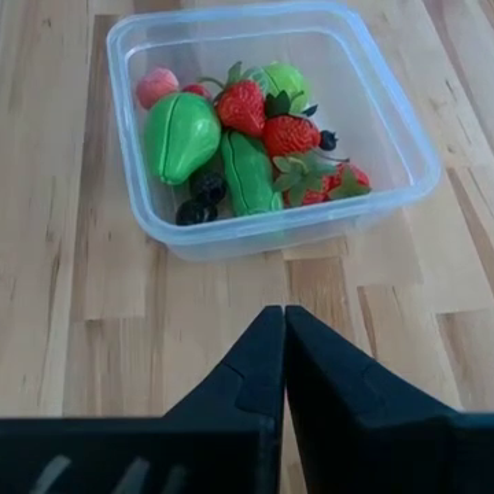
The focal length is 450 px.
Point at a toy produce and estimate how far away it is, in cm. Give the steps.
Position in the image: (184, 129)
Endpoints: (151, 109), (204, 162)
Apparent span = sqrt((204 - 151)^2 + (162 - 109)^2) = 75 px
Actual span: about 4.9 cm
Distance from the camera = focal length * actual span / apparent span = 450 * 4.9 / 75 = 29.4 cm
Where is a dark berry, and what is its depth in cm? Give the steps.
Position in the image: (205, 180)
Endpoints: (190, 187), (225, 187)
Apparent span = 225 - 190 = 35 px
Actual span: about 2.4 cm
Distance from the camera = focal length * actual span / apparent span = 450 * 2.4 / 35 = 30.9 cm
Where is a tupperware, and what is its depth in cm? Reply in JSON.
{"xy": [312, 34], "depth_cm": 32.2}
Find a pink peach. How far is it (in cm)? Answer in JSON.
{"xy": [159, 83], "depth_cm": 29.9}
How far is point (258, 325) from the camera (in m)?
0.09
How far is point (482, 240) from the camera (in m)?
0.31
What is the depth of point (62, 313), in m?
0.26
